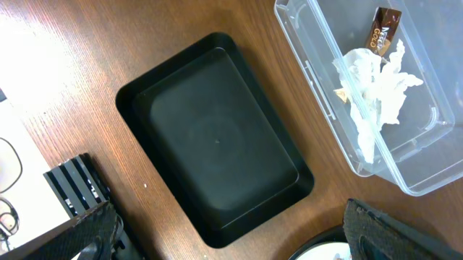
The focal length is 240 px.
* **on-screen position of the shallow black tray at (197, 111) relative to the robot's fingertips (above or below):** above
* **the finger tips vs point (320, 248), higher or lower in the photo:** higher
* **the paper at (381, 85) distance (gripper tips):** 34 centimetres
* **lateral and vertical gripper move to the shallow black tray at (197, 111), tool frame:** left 5 centimetres, down 6 centimetres
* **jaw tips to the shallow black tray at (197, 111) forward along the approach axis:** 27 centimetres
